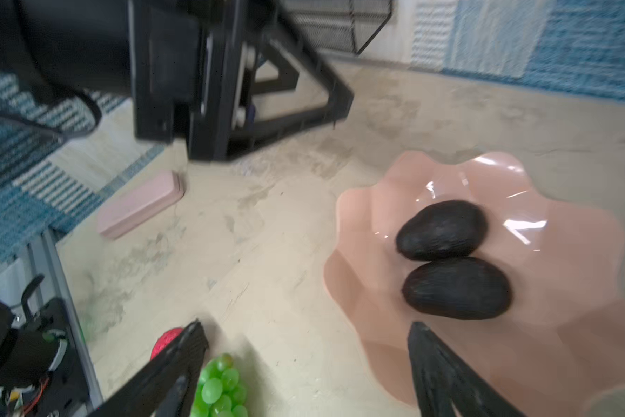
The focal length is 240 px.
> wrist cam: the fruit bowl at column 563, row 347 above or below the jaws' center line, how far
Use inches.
4 down
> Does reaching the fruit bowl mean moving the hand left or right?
right
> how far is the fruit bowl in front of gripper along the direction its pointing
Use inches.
2
